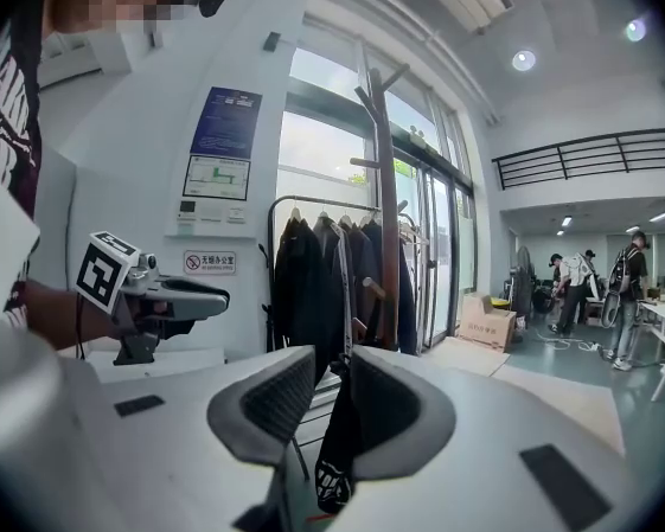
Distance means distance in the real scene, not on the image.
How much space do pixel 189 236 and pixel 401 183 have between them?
1.990 metres

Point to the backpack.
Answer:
(337,440)

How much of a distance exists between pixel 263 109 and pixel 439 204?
7.711ft

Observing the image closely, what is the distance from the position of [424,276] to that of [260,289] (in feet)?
6.070

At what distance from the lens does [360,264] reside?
0.797 metres

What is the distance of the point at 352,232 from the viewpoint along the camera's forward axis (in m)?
0.874

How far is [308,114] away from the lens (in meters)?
1.236

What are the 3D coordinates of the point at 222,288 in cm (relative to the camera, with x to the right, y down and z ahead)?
(-51.5, 10.8, 76.1)

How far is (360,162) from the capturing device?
0.382 meters

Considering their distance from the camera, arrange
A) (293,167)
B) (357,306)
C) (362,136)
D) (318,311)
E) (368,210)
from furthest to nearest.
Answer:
(362,136)
(293,167)
(368,210)
(357,306)
(318,311)

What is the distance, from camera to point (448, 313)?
2453 millimetres

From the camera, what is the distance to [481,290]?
9.130 feet

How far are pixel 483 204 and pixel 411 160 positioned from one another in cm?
206.5

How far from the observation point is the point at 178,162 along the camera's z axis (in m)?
0.602

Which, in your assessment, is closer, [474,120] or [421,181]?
[421,181]

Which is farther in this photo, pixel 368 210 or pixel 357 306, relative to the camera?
pixel 368 210

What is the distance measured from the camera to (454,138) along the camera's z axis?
9.023 feet

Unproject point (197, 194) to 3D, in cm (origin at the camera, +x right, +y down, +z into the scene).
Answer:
(-60.9, -31.6, 66.1)
